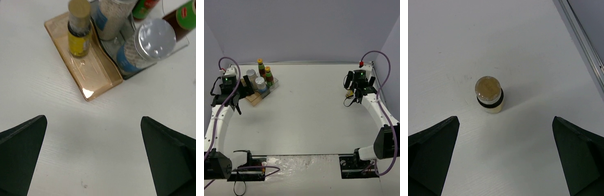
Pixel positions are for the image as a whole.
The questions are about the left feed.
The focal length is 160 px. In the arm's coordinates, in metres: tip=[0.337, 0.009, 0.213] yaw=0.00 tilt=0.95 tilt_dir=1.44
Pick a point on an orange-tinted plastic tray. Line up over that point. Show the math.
Orange-tinted plastic tray: at (93, 73)
Spot straight below the gripper: (80, 113)
Gap right in the image ≈ 0.027 m
Gap up in the image ≈ 0.088 m
Image right, in the arm's axes = (cos(yaw), sin(yaw)) = (cos(0.00), sin(0.00)) = (1.000, 0.000)
Image up, in the arm's axes = (-sin(yaw), cos(yaw)) = (0.000, 1.000)
Move = gap right × image right + gap up × image up = 0.027 × (1.000, 0.000) + 0.088 × (0.000, 1.000) = (0.027, 0.088) m
Goal = tip + move = (0.337, 0.009) + (0.027, 0.088) = (0.364, 0.097) m
Distance to move = √(0.027² + 0.088²) = 0.092 m
Lined up already (within 0.02 m)? 0.092 ≥ 0.02, so no
